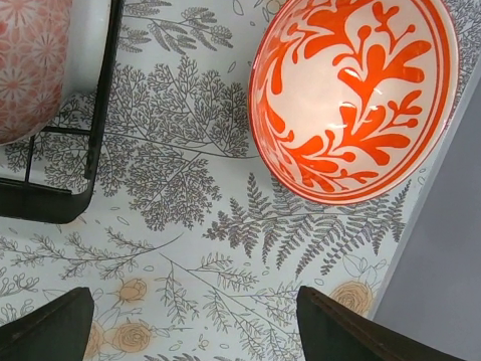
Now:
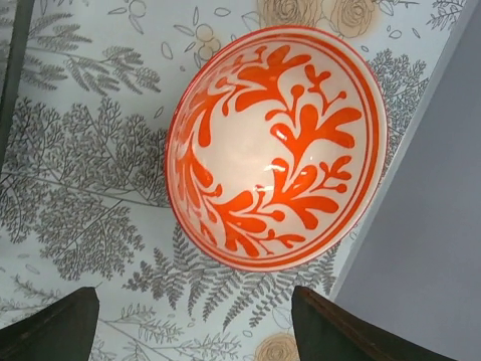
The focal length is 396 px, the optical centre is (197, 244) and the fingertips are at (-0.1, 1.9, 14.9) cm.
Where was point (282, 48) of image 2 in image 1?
out of view
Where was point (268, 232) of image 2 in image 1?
[341, 172]
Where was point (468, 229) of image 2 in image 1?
out of view
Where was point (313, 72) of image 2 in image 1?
[381, 10]
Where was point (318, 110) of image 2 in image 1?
[385, 49]
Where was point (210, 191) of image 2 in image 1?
[283, 136]
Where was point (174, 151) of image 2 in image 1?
[255, 95]
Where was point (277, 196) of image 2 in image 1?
[347, 139]
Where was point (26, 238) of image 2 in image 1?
[117, 192]
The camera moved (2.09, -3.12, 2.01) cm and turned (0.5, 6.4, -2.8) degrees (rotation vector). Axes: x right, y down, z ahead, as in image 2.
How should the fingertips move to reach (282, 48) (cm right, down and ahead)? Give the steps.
Match in image 1: out of view, so can't triangulate
Estimated depth ≈ 17.9 cm
Right of the camera = (x − centre x) × depth / focal length = (282 − 197) × 17.9 / 396 = 3.8 cm
Down from the camera = (y − centre y) × depth / focal length = (48 − 244) × 17.9 / 396 = -8.9 cm
Offset = (right, down, depth) − fingertips = (3.8, -8.9, 17.9) − (-0.1, 1.9, 14.9) = (3.9, -10.8, 3.0) cm
Would the fingertips close on that exact spot? no
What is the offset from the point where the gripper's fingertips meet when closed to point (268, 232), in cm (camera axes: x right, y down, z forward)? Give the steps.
Match in image 1: (341, 172)
Lens distortion: small
Corrected for the turn = (341, 172) rotated by (-0.5, -6.4, 2.8) degrees = (296, 184)
Parallax in y = 184 − 232 = -48 px
Pixels from centre = 184 − 244 = -60 px
Depth = (focal length × move down − pixels from centre × move ahead) / parallax = (396 × (-3.12) − (-60) × 2.01) / (-48) = (-1235.52 − (-120.6)) / (-48) = -1114.92 / (-48) = 23.2 cm
Right of the camera = (x − centre x) × depth / focal length = (268 − 197) × 23.2 / 396 = 4.2 cm
Down from the camera = (y − centre y) × depth / focal length = (232 − 244) × 23.2 / 396 = -0.7 cm
Offset = (right, down, depth) − fingertips = (4.2, -0.7, 23.2) − (-0.1, 1.9, 14.9) = (4.3, -2.6, 8.3) cm
Would the fingertips close on that exact spot? no
